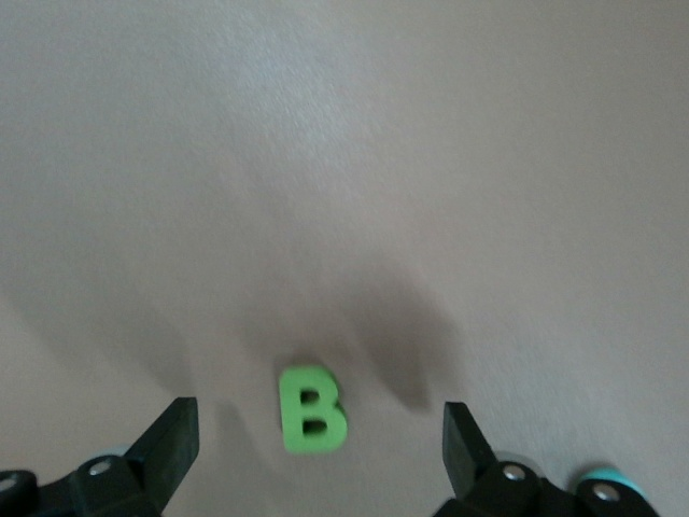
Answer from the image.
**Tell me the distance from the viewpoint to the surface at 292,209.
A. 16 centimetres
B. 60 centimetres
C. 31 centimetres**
A.

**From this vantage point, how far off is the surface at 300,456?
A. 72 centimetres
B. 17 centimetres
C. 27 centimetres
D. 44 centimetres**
B.

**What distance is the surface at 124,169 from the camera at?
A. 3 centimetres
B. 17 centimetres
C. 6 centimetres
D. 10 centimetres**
B.

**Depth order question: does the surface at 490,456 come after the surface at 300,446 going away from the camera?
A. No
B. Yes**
A.

